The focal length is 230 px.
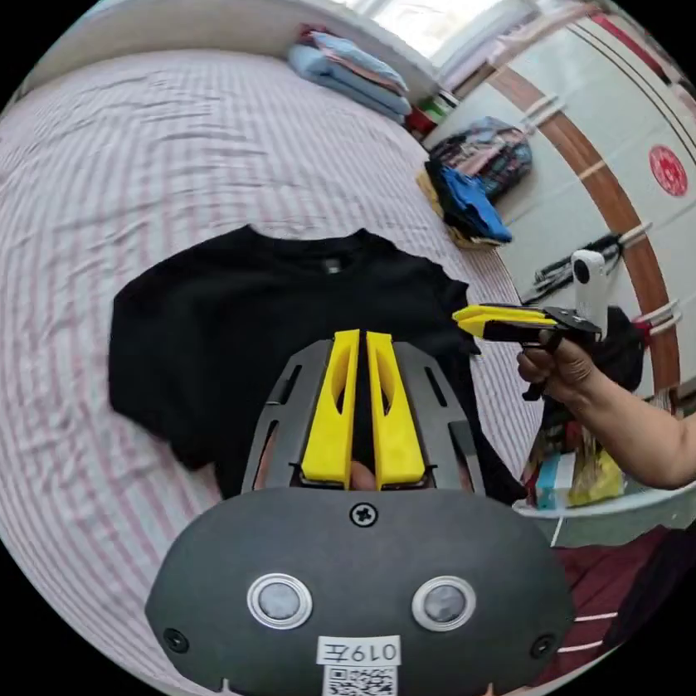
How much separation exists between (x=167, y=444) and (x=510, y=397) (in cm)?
80.2

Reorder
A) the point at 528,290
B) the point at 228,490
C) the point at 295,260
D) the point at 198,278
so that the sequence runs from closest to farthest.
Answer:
the point at 228,490, the point at 198,278, the point at 295,260, the point at 528,290

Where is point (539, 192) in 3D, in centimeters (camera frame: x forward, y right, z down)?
(104.1, 131.7, -105.7)

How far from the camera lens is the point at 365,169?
1.818 ft

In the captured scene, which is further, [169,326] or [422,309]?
[422,309]

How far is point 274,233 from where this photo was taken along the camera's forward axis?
343 millimetres

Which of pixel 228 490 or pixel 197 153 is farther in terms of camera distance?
pixel 197 153

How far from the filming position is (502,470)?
430mm

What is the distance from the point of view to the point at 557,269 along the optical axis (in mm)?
1144

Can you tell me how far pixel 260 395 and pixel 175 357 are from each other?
0.358ft

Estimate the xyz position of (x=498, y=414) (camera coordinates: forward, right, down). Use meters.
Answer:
(0.544, 0.408, 0.186)

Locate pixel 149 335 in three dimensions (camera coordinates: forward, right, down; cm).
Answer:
(21.0, -22.6, -1.1)

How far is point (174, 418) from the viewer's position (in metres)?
0.207

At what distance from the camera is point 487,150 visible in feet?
3.358

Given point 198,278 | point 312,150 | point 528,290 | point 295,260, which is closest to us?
point 198,278

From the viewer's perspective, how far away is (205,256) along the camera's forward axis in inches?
10.54

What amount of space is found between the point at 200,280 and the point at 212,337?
0.078 meters

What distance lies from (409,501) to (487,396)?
59.8cm

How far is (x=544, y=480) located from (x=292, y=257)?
2493 mm

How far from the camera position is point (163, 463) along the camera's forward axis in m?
0.195

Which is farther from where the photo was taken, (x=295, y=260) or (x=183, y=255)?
(x=295, y=260)

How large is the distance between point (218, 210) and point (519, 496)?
872 millimetres

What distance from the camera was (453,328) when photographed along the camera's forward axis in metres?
0.504
